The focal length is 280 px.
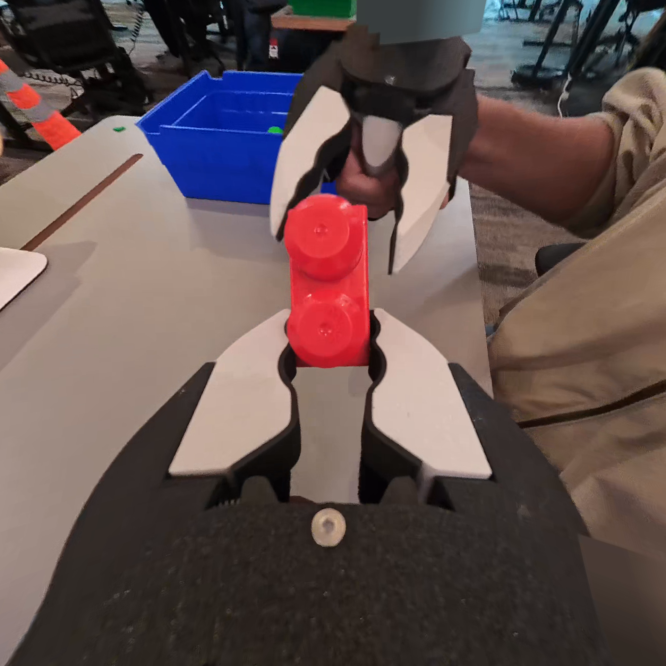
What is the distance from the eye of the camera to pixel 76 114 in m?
2.405

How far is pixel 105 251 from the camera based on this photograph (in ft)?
1.220

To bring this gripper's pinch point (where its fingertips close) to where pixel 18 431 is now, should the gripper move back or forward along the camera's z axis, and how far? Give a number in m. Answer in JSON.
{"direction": "forward", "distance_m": 0.101}

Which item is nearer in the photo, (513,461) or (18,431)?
(513,461)

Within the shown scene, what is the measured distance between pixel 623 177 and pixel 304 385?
1.220ft

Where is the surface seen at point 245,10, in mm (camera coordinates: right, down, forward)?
(-483, -1786, 1546)

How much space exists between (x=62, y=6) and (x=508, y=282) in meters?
3.078

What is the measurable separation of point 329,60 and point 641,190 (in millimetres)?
301

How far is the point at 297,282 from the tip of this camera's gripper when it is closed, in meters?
0.041

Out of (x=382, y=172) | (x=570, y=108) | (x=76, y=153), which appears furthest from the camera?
(x=570, y=108)

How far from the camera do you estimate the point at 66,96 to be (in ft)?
8.533

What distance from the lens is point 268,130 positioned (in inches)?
19.97

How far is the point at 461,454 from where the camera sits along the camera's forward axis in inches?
2.56

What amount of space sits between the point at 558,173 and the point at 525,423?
0.851 ft

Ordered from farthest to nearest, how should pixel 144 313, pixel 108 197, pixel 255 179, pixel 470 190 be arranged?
pixel 470 190 → pixel 108 197 → pixel 255 179 → pixel 144 313

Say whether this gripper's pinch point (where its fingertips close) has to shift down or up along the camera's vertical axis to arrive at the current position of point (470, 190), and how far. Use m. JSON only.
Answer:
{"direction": "up", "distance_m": 0.870}

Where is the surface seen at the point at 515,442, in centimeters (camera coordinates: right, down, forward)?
(4.4, 2.7, 6.8)

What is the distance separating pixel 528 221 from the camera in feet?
5.080

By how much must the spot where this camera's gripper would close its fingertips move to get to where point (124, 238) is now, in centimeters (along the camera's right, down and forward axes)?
(-28.7, -12.2, 24.3)

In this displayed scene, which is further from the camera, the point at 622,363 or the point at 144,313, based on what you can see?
the point at 144,313

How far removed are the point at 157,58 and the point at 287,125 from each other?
187.87 inches

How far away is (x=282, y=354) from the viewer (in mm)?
97

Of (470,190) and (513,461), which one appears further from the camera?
(470,190)

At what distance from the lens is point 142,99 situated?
8.105ft

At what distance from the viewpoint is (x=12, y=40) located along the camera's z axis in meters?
1.728

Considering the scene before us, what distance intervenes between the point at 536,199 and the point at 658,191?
92mm

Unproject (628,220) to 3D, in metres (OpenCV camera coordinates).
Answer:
(0.254, -0.097, 0.240)
